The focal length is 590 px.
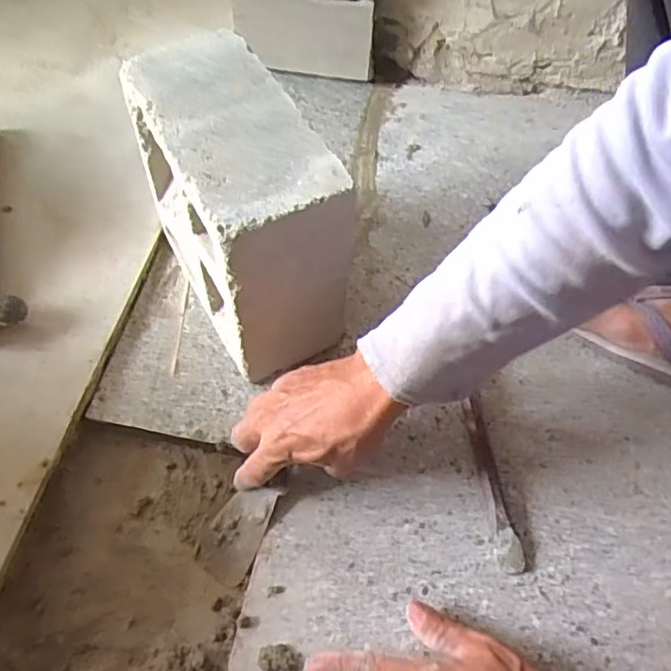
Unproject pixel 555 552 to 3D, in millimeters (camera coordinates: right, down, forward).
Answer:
(172, 169, 460)

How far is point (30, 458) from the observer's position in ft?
1.535

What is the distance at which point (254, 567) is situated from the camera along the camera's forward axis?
448 mm

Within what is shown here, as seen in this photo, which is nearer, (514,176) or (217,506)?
(217,506)

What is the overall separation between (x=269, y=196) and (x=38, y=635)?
0.362 meters

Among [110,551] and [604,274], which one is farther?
[110,551]

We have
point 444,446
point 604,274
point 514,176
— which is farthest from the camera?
point 514,176

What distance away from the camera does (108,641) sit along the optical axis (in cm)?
43.6

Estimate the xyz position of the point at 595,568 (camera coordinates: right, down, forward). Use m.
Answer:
(0.200, 0.179, 0.454)

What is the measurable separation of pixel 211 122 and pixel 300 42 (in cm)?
35.4

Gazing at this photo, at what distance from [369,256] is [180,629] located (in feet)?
1.233

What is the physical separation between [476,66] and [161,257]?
44.6cm

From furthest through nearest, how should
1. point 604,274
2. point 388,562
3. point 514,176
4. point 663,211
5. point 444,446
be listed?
point 514,176
point 444,446
point 388,562
point 604,274
point 663,211

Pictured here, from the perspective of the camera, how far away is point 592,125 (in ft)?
0.953

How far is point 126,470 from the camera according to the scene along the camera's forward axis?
0.500m

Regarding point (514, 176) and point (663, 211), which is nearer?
point (663, 211)

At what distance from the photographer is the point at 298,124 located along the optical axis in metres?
0.413

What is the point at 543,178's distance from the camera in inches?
12.43

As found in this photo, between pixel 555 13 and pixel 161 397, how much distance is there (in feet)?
1.919

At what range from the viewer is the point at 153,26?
30.92 inches

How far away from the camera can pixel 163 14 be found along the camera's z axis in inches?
32.47

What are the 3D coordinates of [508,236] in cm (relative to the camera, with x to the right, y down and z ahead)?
(9.5, -5.4, 32.5)

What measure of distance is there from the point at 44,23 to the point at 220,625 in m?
0.777
